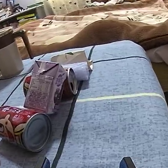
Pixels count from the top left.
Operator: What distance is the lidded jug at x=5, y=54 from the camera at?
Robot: roughly 45.9 centimeters
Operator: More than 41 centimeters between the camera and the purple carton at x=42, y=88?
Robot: no
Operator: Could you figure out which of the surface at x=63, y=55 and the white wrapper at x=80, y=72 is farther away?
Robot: the surface at x=63, y=55
